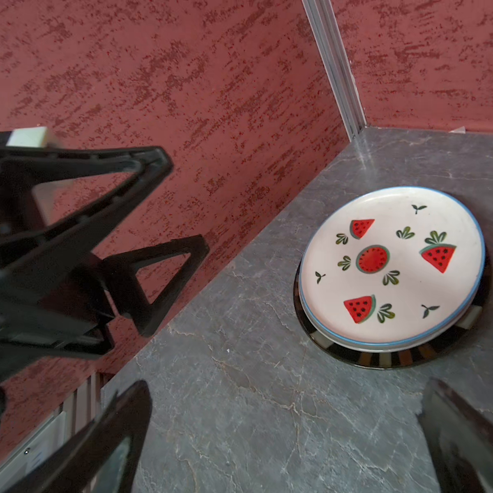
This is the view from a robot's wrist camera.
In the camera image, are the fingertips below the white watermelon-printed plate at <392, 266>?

yes

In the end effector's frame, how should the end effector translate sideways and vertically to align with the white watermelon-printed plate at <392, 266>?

0.126 metres to the right / 0.079 metres down

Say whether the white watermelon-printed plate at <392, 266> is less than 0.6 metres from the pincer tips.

yes

